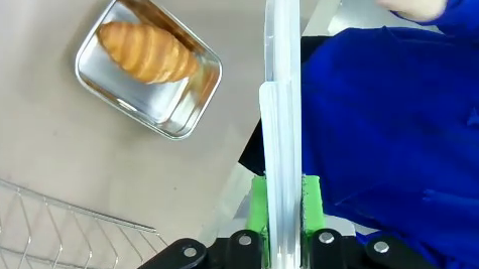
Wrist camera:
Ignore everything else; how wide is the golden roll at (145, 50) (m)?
0.074 m.
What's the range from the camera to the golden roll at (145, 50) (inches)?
16.6 in.
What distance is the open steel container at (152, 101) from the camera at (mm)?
486 mm.
